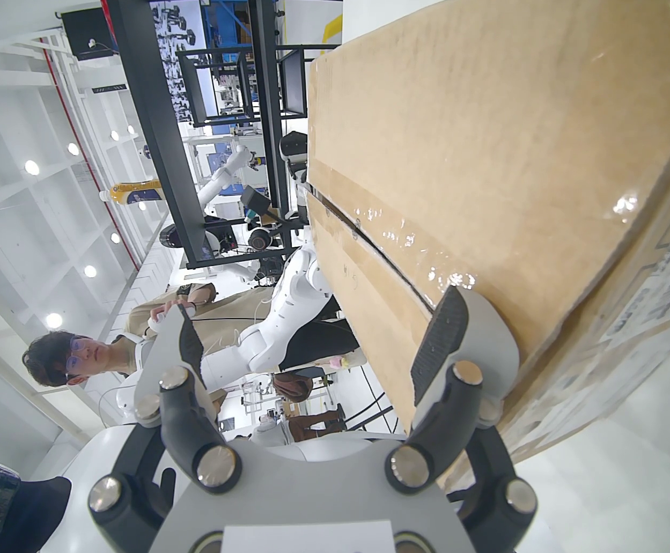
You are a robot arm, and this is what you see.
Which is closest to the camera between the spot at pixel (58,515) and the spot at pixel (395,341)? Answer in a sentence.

That's the spot at pixel (395,341).

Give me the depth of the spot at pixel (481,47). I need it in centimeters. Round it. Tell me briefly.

Roughly 9 cm from the viewpoint.

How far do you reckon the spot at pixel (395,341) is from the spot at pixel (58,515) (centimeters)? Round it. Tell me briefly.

Around 54 cm.

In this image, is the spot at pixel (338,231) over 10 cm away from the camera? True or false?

true

